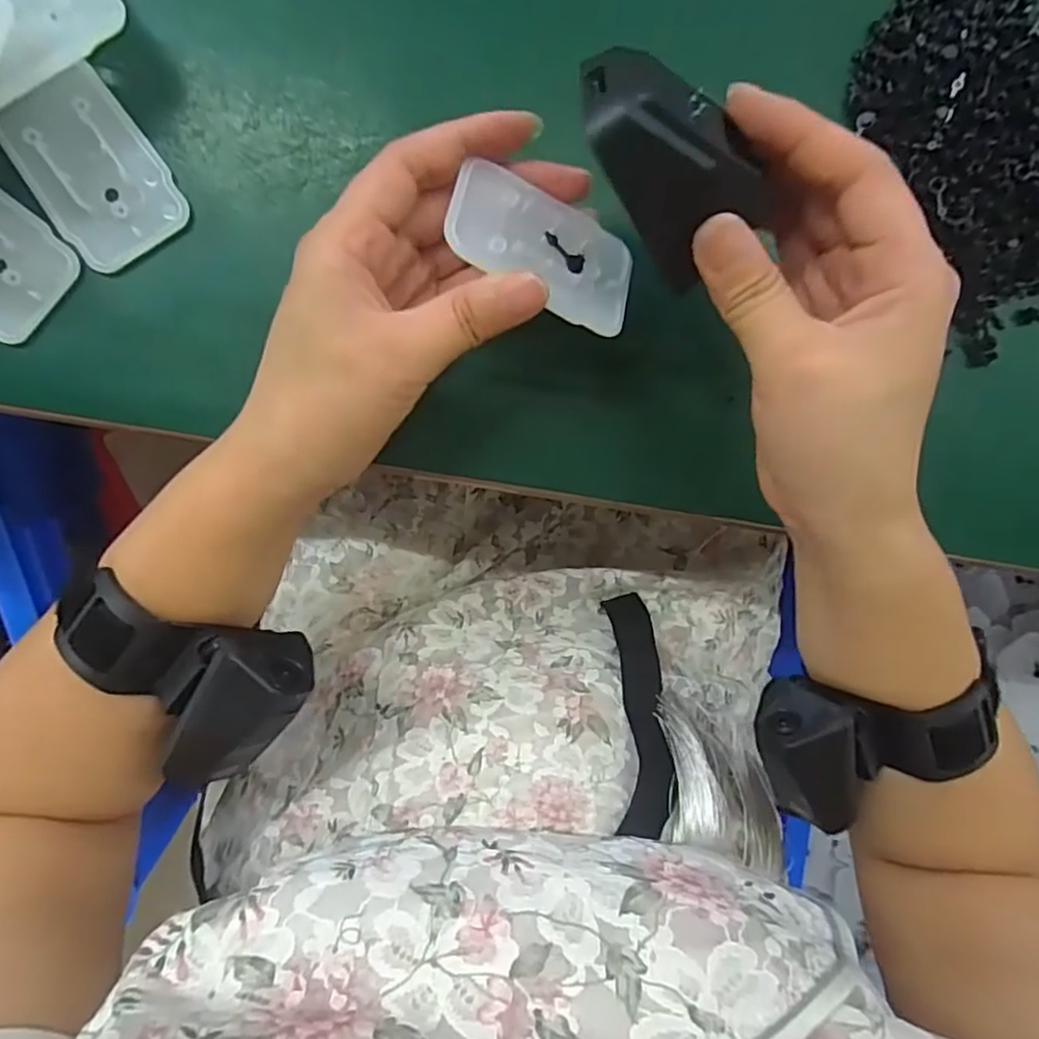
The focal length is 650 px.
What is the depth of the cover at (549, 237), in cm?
22.1
